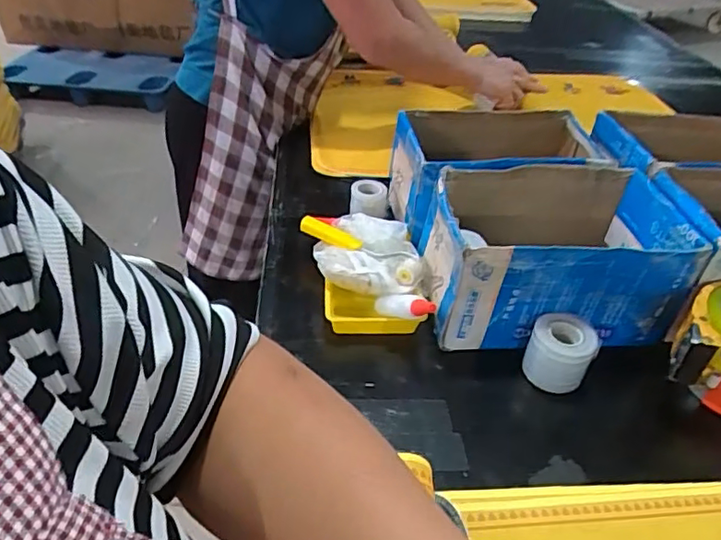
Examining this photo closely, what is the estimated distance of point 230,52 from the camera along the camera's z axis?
3.134ft

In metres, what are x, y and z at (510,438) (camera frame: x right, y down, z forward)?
(0.164, 0.184, 0.627)

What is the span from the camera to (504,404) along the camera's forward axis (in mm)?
640

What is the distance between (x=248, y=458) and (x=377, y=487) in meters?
0.07

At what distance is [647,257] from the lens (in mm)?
596

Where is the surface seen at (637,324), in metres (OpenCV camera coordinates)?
(0.319, 0.063, 0.661)

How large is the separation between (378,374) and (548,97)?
80.7 centimetres

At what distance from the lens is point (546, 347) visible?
617 millimetres

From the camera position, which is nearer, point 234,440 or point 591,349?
point 234,440

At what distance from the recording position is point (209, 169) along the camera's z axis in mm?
1049

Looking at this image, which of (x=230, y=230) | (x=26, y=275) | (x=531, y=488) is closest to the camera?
(x=26, y=275)

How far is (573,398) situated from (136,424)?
53.5 centimetres

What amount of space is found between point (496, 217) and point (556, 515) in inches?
15.37

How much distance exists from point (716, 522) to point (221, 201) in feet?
2.92

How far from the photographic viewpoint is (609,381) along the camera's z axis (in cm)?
68.0

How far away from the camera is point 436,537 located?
0.856 ft

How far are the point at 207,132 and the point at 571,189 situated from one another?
0.63m

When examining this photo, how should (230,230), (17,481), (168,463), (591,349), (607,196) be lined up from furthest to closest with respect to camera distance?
(230,230), (607,196), (591,349), (168,463), (17,481)

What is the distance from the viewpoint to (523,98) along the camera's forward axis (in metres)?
1.13

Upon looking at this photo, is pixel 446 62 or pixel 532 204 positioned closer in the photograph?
pixel 532 204

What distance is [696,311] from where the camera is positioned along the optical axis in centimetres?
58.9

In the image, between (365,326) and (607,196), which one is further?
(607,196)

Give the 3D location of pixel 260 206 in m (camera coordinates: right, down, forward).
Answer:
(-0.195, -0.123, 1.118)
